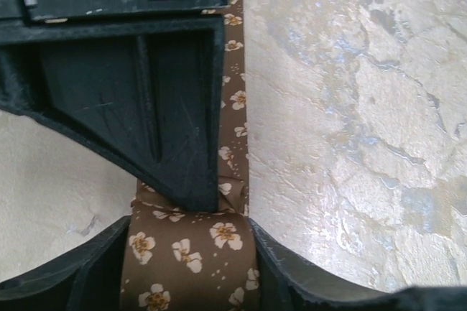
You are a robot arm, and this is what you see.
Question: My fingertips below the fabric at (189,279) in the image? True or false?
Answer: false

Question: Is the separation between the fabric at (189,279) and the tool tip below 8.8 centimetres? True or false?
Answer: true

